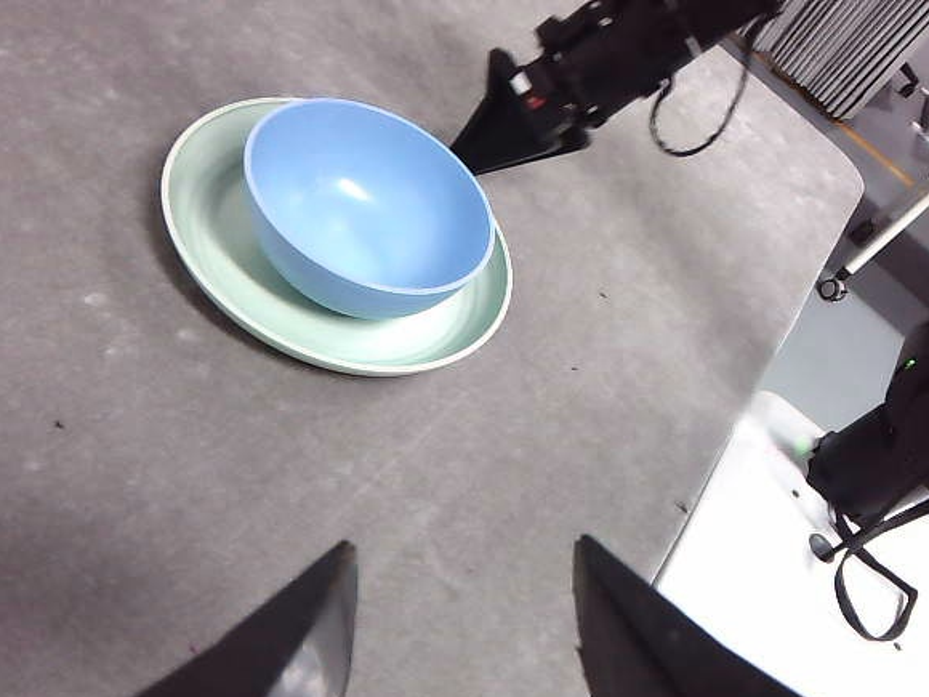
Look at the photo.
Question: Do you know how far the fingertips are from the blue bowl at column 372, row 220? In meters, please.
Answer: About 0.356 meters from the blue bowl.

Question: In the wrist camera image, what side-to-side and up-down translation aligns the tool tip with the green plate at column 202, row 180? In meters, please.
Answer: Move 0.146 meters left and 0.036 meters up to align with the green plate.

Question: Does the TCP fall short of the green plate after 0.6 meters along its heading? Write 1 for yes and 0 for no.
Answer: 0

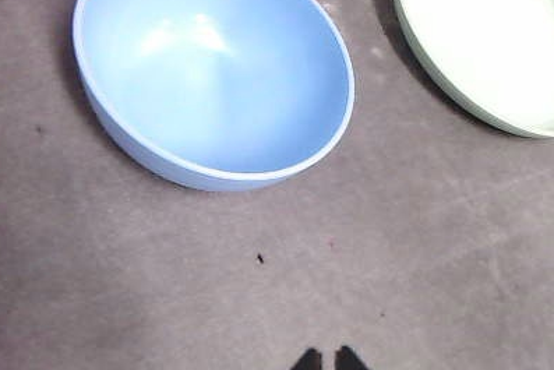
Question: Do you know how far the fingertips are from the blue bowl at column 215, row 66? In meters, please.
Answer: About 0.263 meters from the blue bowl.

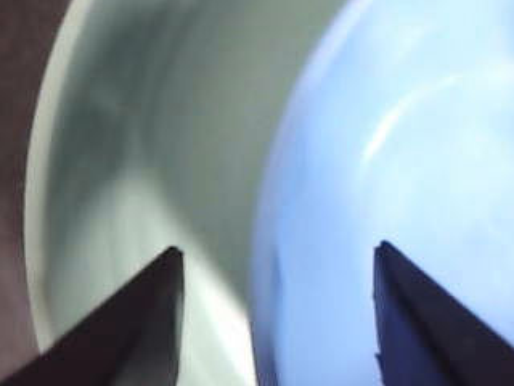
Question: Do you know how far the fingertips are from the plate at column 203, row 2? In meters, please.
Answer: About 0.063 meters from the plate at column 203, row 2.

